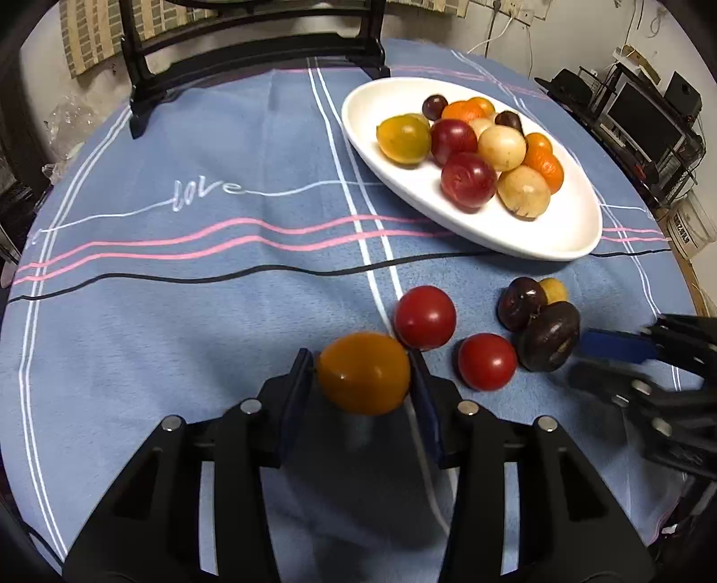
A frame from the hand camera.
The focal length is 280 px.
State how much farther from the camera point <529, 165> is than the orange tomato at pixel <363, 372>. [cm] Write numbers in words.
Nine centimetres.
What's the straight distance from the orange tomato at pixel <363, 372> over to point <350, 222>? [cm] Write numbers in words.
Ten centimetres.
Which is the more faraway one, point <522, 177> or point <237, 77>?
Point <237, 77>.
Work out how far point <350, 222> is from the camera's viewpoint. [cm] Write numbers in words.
Seventeen centimetres.
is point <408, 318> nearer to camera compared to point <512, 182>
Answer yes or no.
Yes.
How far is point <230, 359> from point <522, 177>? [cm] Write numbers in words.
Twenty-two centimetres.
